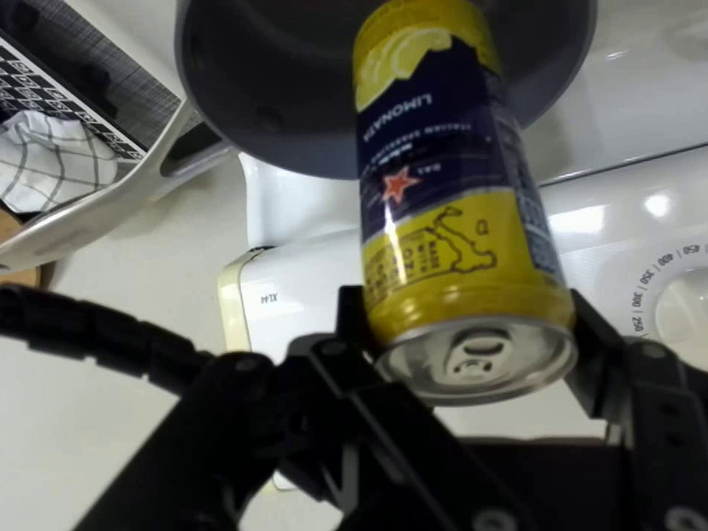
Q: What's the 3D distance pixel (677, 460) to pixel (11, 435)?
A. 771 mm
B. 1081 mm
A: B
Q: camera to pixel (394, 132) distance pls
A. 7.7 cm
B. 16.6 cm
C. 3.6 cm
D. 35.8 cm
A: B
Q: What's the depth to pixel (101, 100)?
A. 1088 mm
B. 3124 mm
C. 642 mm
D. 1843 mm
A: C
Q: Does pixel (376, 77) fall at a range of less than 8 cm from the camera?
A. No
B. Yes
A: A
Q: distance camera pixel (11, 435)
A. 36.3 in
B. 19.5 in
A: A
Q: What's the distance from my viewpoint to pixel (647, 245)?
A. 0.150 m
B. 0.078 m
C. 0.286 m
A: C
